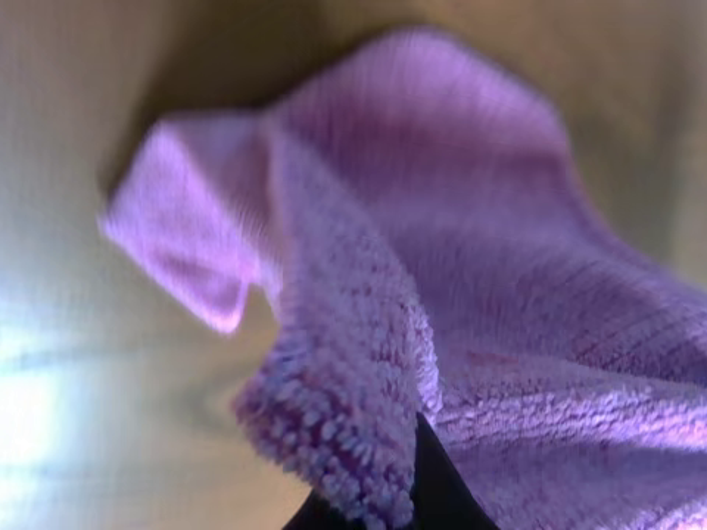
Question: is the camera less than 40 cm away from point (121, 479)
Answer: yes

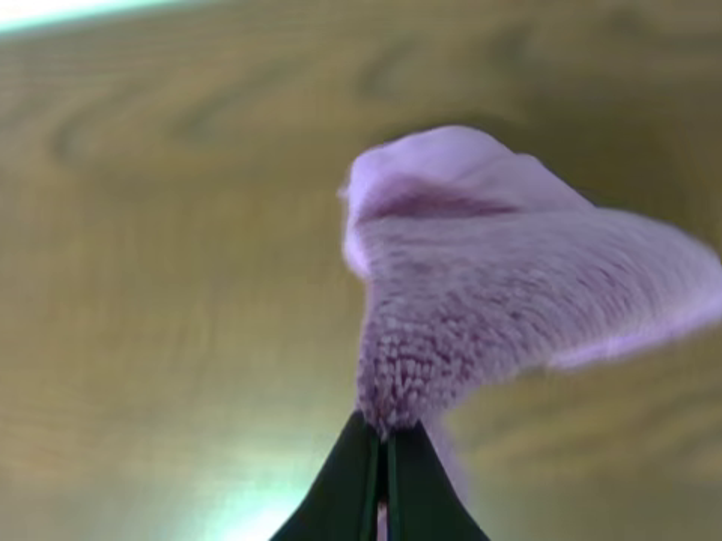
Question: is the camera less than 79 cm away from point (59, 307)
Answer: yes

